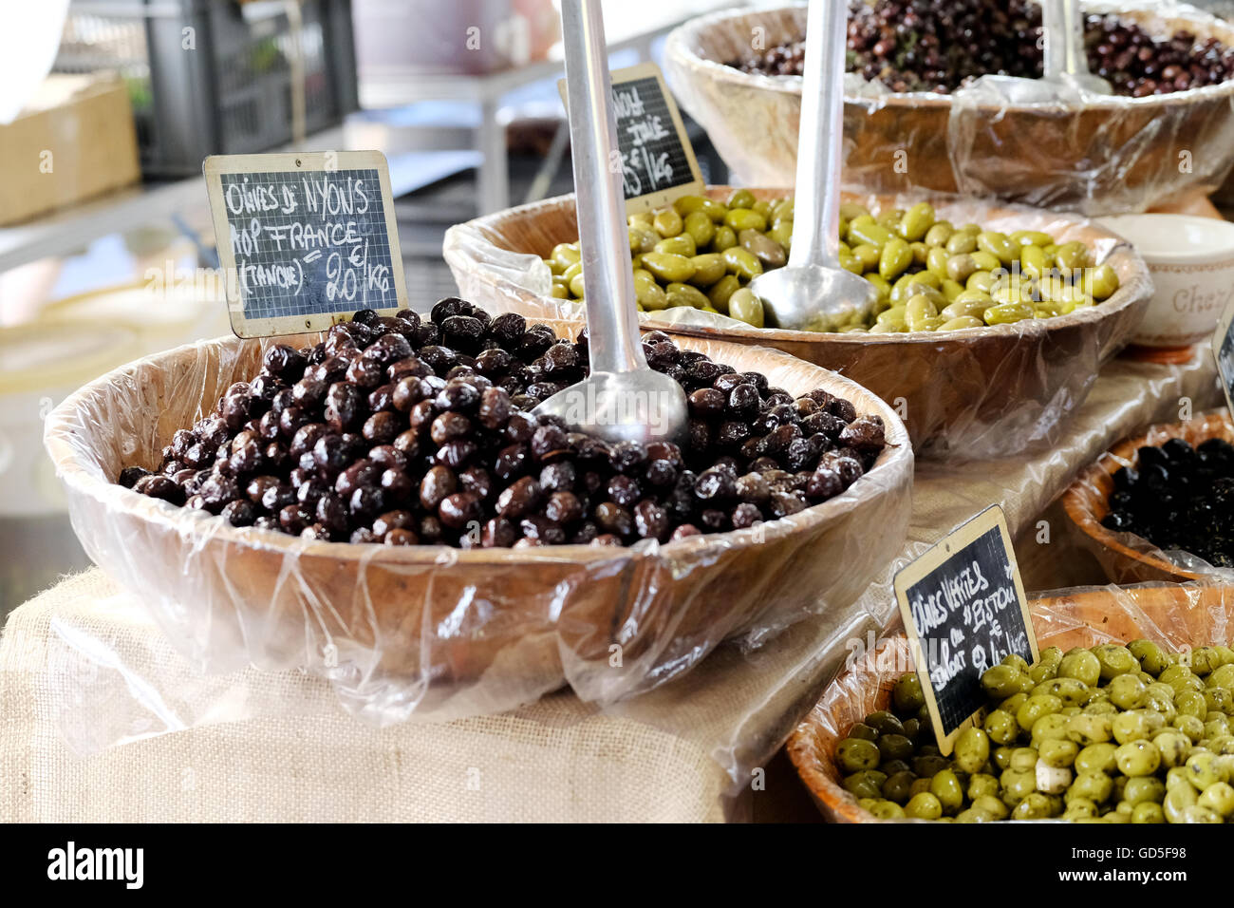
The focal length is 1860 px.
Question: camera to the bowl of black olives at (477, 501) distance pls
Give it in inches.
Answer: 35.4 in

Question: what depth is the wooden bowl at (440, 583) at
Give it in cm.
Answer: 85.8 cm

